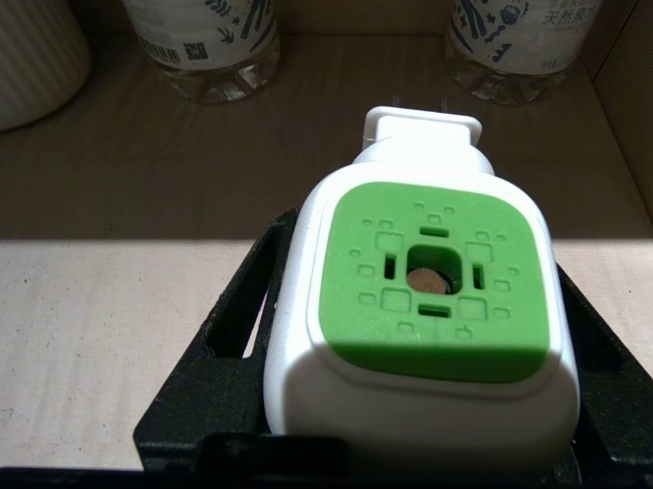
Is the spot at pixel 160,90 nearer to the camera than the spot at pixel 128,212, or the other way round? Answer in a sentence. That would be the spot at pixel 128,212.
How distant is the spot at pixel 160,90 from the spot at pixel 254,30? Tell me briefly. Roughly 70 mm.
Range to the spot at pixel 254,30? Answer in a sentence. Its depth is about 214 mm.
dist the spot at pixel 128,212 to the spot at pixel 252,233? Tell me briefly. Approximately 60 mm.
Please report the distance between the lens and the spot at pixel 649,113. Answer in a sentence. Its depth is about 189 mm.
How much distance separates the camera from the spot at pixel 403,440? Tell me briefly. Looks like 63 mm.
